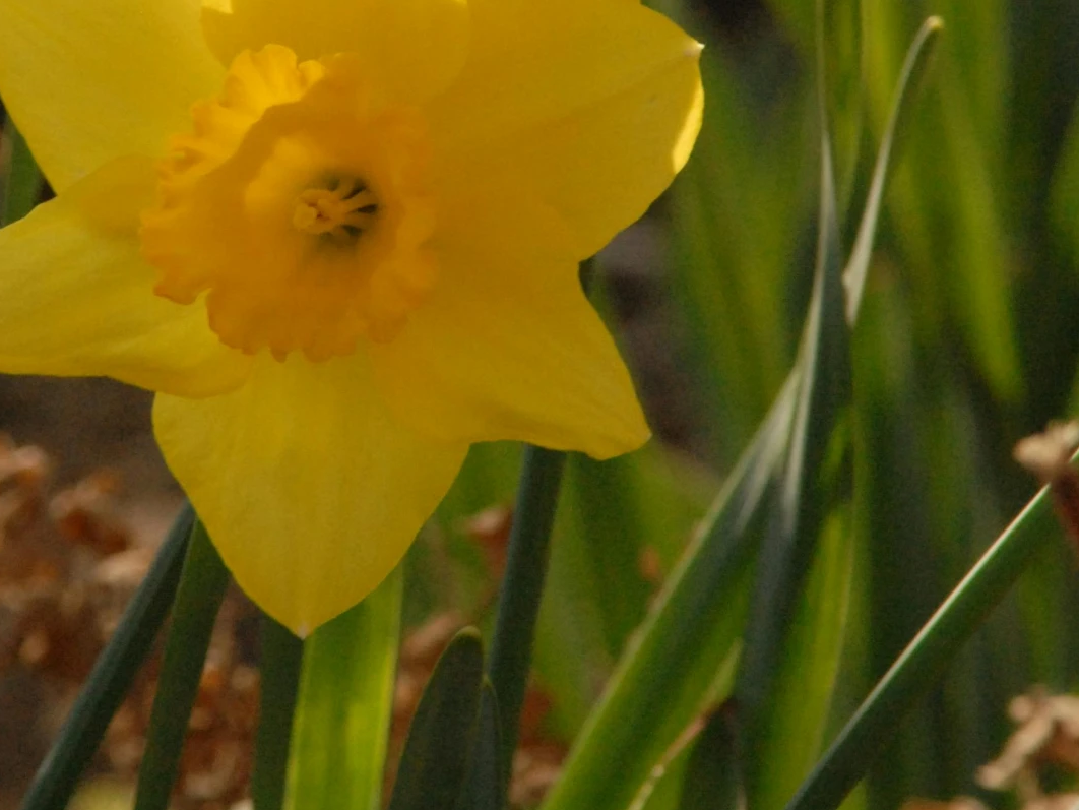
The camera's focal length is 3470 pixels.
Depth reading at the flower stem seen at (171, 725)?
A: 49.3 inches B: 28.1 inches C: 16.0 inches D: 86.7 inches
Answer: C: 16.0 inches
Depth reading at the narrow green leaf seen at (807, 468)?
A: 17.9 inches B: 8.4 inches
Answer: A: 17.9 inches
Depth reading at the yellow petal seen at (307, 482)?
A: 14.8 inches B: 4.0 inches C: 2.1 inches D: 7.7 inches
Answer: A: 14.8 inches
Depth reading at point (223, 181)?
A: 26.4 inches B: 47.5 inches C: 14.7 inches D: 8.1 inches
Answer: C: 14.7 inches
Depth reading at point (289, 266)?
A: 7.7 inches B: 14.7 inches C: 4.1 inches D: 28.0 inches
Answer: B: 14.7 inches
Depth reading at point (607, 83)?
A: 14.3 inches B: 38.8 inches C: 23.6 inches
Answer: A: 14.3 inches
